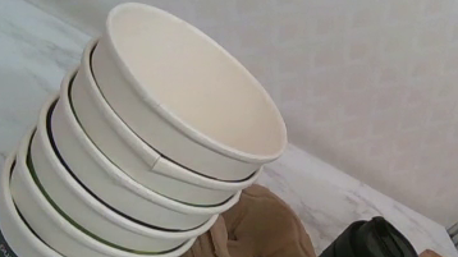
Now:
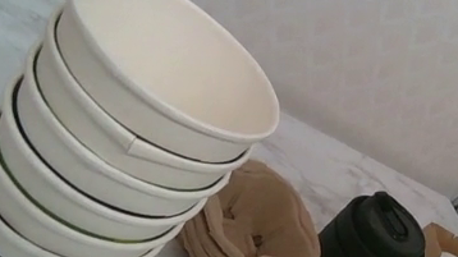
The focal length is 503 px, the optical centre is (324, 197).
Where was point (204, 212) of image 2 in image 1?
[210, 232]
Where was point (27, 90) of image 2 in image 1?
[61, 111]
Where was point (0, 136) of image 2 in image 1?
[33, 151]
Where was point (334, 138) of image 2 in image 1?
[333, 166]
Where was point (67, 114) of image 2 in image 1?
[99, 134]
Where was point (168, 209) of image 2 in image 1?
[184, 223]
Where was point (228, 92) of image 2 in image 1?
[239, 118]
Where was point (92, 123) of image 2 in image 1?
[122, 142]
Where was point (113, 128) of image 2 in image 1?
[140, 147]
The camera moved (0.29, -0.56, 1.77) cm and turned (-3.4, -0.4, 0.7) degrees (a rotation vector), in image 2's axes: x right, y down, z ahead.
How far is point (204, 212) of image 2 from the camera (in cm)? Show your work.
In image 1: (210, 232)
Lens distortion: small
With the camera's turn undone = (210, 232) rotated by (3.4, 0.4, -0.7) degrees = (214, 203)
Parallax in x = 214 - 204 = 10 px
Pixels from centre = 214 - 324 = -110 px
Depth = (focal length * move right - pixels from centre * move ahead) / parallax = (503 * 0.29 - (-110) * 1.77) / 10 = (145.87 - (-194.7)) / 10 = 340.57 / 10 = 34.1 cm
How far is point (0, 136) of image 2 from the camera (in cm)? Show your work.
In image 1: (33, 151)
Lens distortion: small
With the camera's turn undone = (33, 151) rotated by (3.4, 0.4, -0.7) degrees = (35, 125)
Parallax in x = 35 - 0 = 35 px
Pixels from centre = 35 - 324 = -289 px
Depth = (focal length * move right - pixels from centre * move ahead) / parallax = (503 * 0.29 - (-289) * 1.77) / 35 = (145.87 - (-511.53)) / 35 = 657.4 / 35 = 18.8 cm
